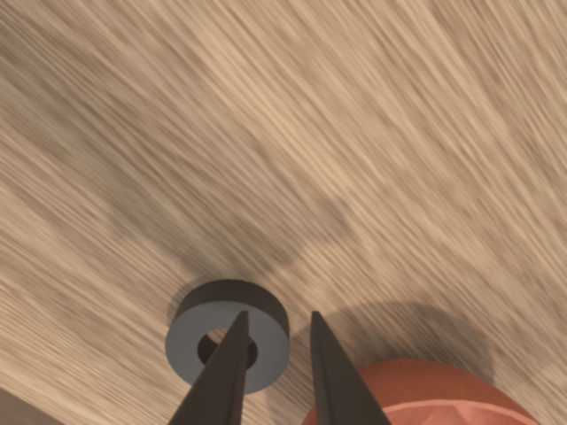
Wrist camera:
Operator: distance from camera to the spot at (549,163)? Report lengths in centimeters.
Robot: around 16.4 cm
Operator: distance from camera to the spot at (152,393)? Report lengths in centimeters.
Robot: around 22.4 cm
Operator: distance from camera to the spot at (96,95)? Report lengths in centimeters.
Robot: around 15.2 cm
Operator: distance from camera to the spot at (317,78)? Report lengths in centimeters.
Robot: around 14.9 cm
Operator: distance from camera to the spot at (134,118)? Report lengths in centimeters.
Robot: around 15.6 cm
